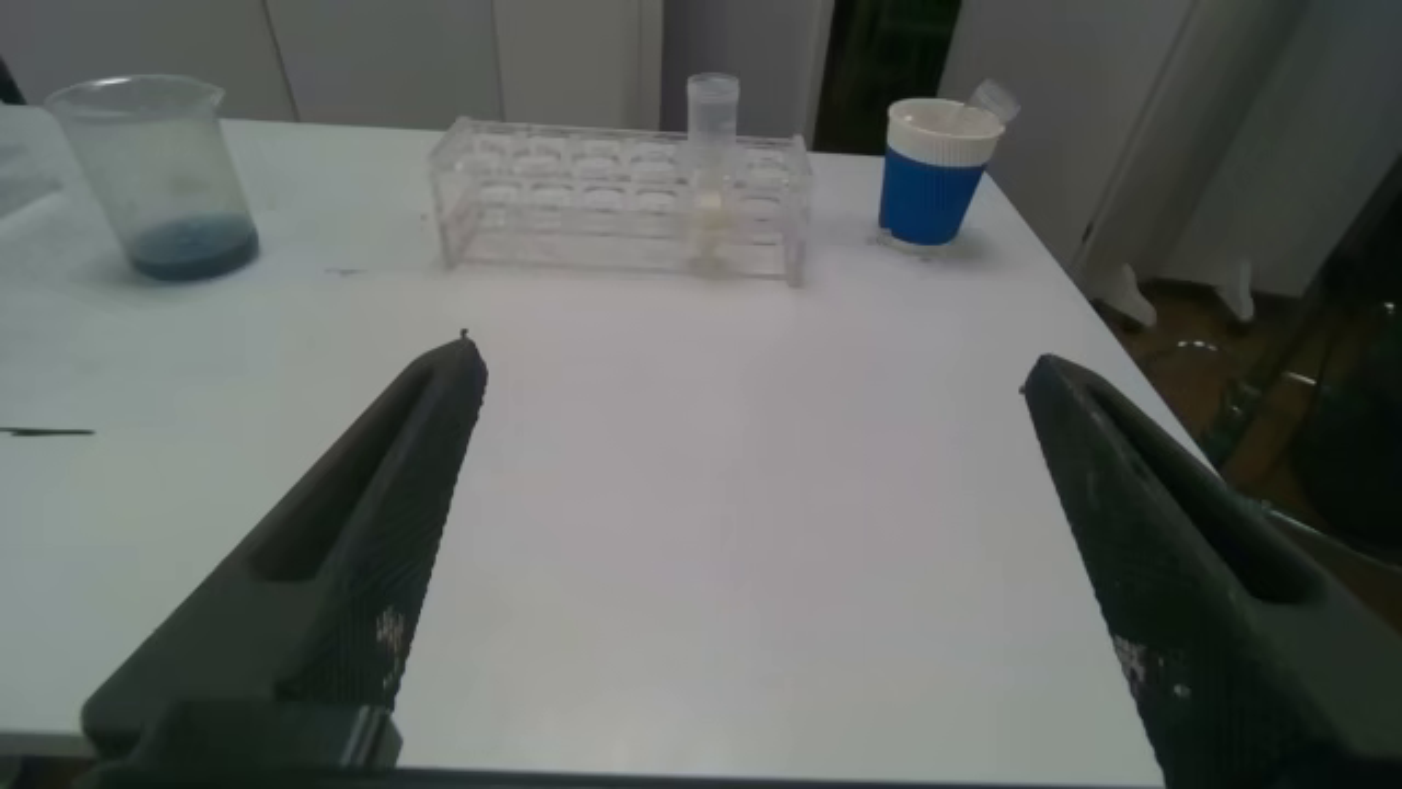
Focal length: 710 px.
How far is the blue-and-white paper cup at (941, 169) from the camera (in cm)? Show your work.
Physical span ≈ 10.0 cm
Opposite edges: (936, 244), (947, 102)
Span in pixels = √((947 - 936)² + (244 - 102)²) = 142 px
Distance = focal length · physical span / span in pixels = 710 · 10.0 / 142 = 50.0 cm
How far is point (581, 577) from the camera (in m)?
0.295
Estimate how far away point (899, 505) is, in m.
0.333
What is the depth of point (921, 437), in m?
0.369
